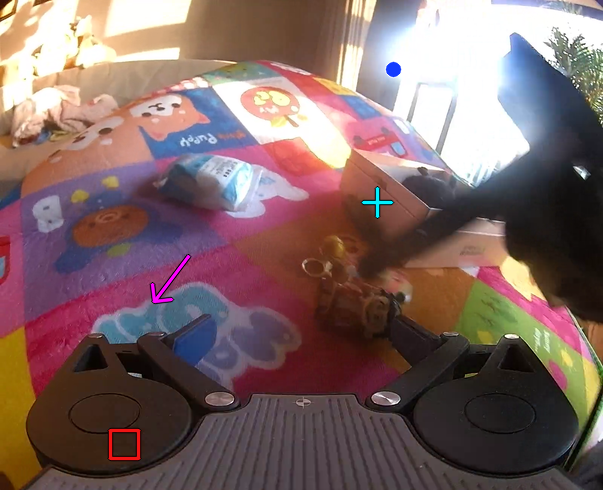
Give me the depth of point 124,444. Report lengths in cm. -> 4
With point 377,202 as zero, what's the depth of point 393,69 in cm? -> 80
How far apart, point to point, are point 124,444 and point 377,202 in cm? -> 32
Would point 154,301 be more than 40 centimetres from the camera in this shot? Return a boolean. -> false
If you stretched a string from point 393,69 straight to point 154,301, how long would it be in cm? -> 141
